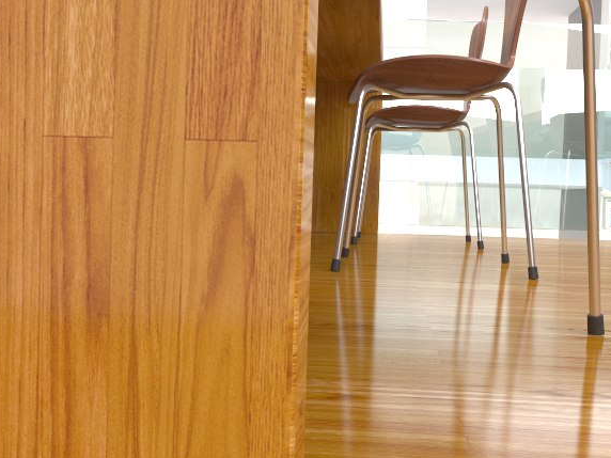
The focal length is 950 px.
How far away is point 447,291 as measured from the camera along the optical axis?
1443 mm

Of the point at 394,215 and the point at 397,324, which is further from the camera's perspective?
the point at 394,215

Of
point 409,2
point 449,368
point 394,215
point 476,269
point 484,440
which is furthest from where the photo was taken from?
point 409,2

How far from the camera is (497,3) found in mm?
10736

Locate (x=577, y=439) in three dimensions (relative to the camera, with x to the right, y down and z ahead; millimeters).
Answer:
(165, 128, 576)

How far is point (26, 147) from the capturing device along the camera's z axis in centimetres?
32

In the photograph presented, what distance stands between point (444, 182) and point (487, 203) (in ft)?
0.59

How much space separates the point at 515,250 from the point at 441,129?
0.44 m

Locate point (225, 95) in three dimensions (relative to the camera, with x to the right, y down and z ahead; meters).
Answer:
(-0.03, -0.04, 0.31)

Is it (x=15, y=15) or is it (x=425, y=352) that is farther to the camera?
(x=425, y=352)

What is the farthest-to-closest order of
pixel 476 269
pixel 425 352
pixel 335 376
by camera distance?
pixel 476 269 → pixel 425 352 → pixel 335 376

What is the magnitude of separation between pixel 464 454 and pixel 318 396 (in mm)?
160

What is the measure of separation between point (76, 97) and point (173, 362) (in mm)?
94

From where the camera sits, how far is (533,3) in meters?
10.7

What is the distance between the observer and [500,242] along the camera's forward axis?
3093mm

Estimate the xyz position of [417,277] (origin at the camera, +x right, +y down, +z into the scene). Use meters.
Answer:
(0.20, 0.09, 1.69)

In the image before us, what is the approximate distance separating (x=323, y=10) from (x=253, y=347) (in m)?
1.91

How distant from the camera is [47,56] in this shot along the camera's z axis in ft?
1.03

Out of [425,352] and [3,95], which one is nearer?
[3,95]

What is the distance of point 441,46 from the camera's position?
3541mm

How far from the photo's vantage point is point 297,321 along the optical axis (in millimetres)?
313

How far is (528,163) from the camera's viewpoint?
356 centimetres

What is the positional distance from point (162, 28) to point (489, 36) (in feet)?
11.1
